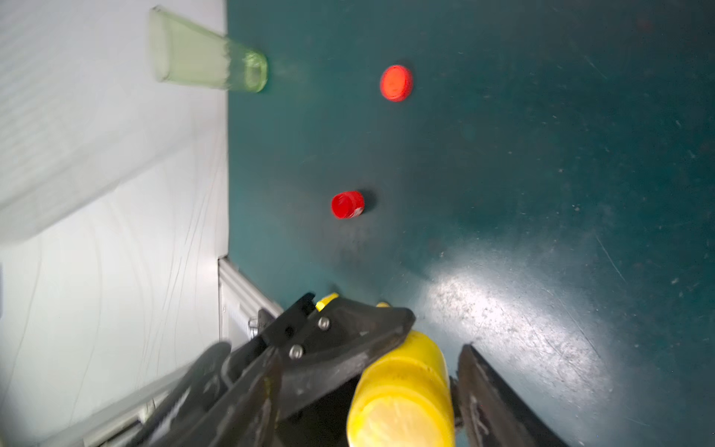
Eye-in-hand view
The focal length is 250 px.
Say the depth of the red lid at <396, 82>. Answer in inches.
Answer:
10.9 in
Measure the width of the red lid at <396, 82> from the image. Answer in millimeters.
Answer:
35 mm
